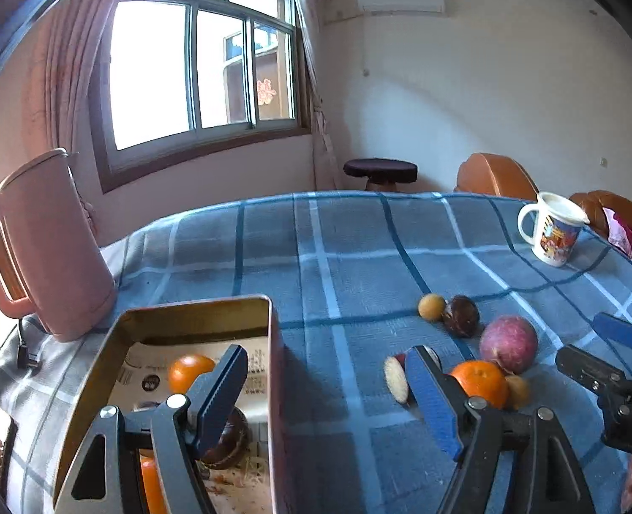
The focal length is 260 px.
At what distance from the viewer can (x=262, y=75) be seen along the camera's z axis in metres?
1.711

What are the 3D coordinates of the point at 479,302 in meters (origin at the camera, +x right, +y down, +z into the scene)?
(0.175, 0.045, 0.236)

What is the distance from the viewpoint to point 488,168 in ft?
3.632

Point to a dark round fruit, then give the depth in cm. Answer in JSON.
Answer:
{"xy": [227, 443], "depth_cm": 11.6}

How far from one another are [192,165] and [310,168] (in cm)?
136.2

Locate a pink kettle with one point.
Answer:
(48,251)

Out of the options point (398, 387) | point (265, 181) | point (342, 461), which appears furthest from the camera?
point (265, 181)

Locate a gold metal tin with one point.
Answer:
[272, 369]

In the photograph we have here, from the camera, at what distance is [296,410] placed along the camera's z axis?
0.157 m

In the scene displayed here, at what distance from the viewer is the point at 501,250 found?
13.17 inches

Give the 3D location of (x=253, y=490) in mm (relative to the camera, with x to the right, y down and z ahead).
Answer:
(-39, 135, 103)

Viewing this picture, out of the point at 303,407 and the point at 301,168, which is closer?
the point at 303,407

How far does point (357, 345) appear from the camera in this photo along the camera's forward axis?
20.8 centimetres

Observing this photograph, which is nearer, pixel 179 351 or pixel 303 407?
pixel 303 407

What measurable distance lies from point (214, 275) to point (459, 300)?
27.7cm

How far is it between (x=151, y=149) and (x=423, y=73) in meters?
2.262

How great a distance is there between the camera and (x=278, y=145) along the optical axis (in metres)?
1.852

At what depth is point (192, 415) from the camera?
0.208 feet

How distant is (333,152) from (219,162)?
1.484 m

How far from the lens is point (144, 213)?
0.978 m
